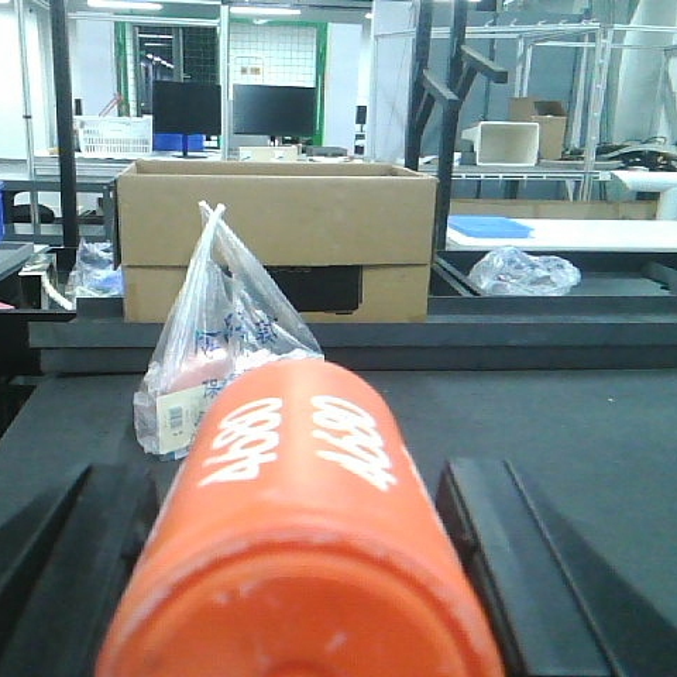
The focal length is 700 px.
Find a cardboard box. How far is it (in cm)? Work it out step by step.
Location: (309, 215)
Edge pixels: (120, 241), (430, 241)
Size in pixels = 430 - 120 = 310 px
True size: about 43.4 cm
Distance from the camera = focal length * true size / size in pixels = 700 * 43.4 / 310 = 98.0 cm
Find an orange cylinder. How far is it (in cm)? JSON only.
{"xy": [299, 557], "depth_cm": 7.9}
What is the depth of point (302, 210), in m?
0.962
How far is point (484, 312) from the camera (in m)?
1.253
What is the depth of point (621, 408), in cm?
92.9
